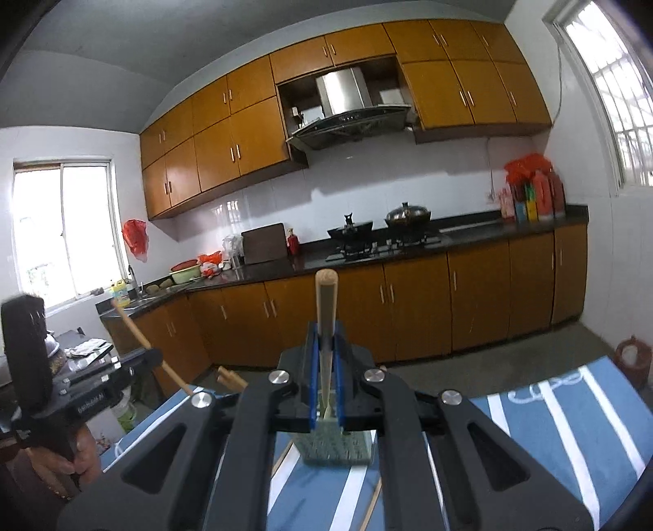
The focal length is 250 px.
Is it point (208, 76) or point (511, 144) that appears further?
point (208, 76)

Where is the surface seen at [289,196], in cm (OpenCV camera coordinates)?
(-29.4, -58.8, 203.2)

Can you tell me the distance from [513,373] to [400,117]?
5.779ft

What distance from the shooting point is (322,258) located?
1.698 m

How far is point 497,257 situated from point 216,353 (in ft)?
7.166

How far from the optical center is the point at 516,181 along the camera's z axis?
1.429 meters

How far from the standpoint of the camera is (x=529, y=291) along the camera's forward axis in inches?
47.33

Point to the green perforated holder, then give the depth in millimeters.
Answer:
[339,447], 326 millimeters

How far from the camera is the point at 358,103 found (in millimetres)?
1449

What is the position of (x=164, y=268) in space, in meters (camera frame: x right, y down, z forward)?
(-1.668, 0.015, 2.229)

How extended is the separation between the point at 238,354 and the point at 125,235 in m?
1.487

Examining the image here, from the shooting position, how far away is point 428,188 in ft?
5.752

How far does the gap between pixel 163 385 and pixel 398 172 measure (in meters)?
2.384

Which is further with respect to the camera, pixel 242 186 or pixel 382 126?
pixel 242 186

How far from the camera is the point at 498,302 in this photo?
127.7cm

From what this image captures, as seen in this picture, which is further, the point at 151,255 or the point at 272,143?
the point at 151,255

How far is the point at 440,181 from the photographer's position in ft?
5.636

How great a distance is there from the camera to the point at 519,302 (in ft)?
4.060
